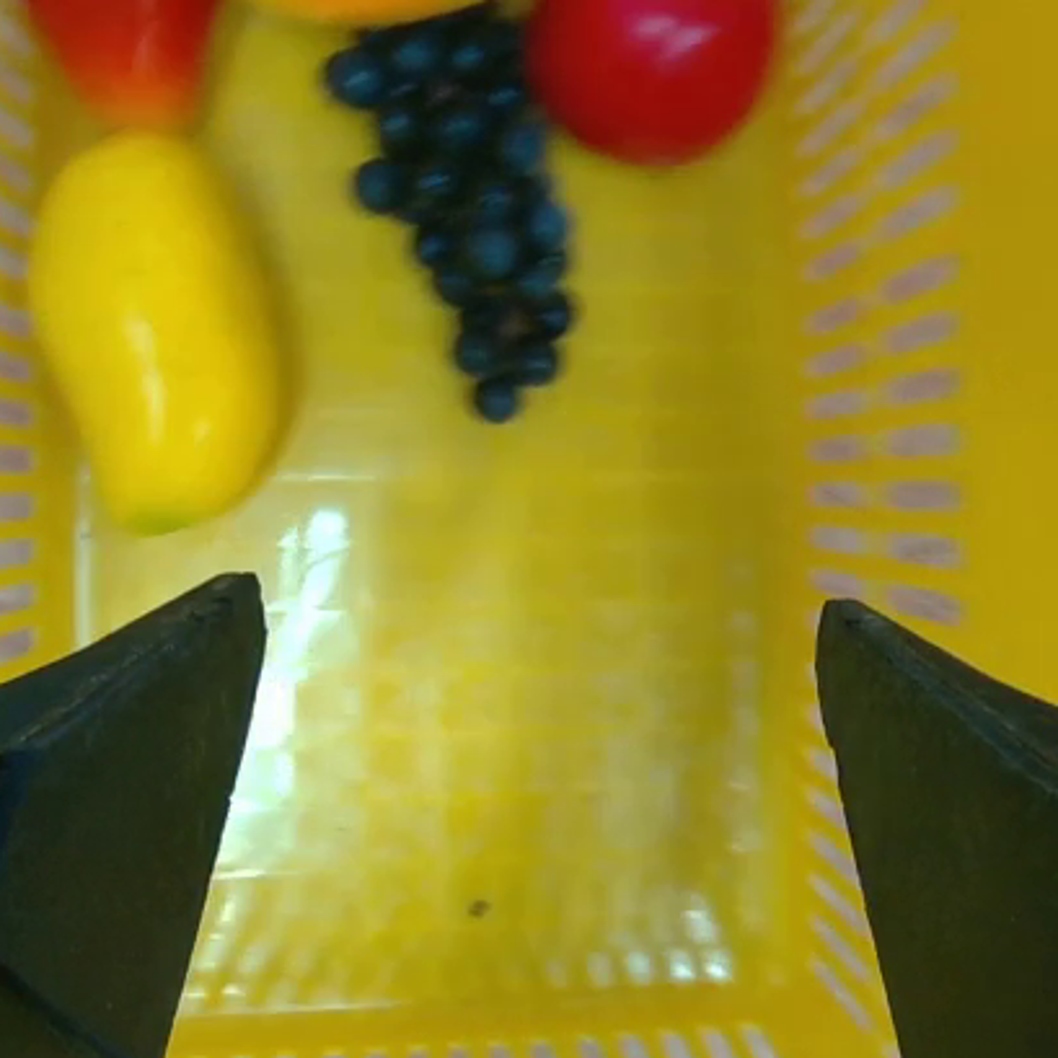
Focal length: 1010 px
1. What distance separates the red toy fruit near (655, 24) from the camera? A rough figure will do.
~29 cm
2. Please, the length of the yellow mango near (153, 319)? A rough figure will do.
~11 cm
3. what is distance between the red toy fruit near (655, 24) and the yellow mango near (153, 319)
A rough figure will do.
~17 cm
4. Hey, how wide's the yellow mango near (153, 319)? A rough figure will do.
~7 cm
